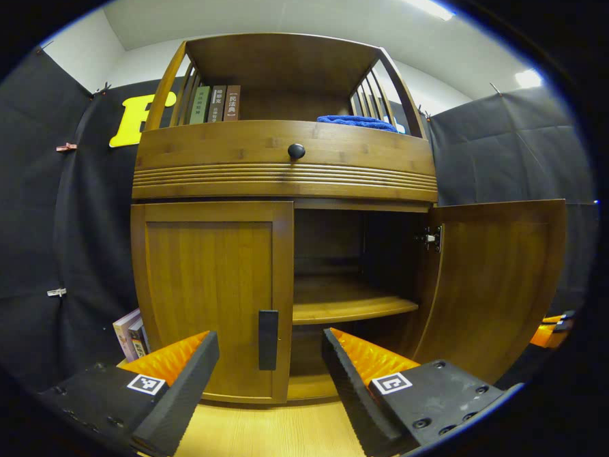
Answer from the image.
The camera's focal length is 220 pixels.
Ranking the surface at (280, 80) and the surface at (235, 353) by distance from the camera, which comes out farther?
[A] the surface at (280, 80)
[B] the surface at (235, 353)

[A] the surface at (280, 80)

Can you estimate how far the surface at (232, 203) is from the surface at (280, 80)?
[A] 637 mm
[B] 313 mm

[A] 637 mm

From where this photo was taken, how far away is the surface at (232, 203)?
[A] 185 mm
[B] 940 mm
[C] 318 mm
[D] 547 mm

[C] 318 mm

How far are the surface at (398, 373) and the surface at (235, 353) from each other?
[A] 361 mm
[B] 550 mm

[A] 361 mm

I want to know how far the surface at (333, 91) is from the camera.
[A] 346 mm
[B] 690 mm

[B] 690 mm

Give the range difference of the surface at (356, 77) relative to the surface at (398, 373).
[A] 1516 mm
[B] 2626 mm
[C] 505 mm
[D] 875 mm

[C] 505 mm

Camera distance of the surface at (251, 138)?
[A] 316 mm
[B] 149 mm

[A] 316 mm

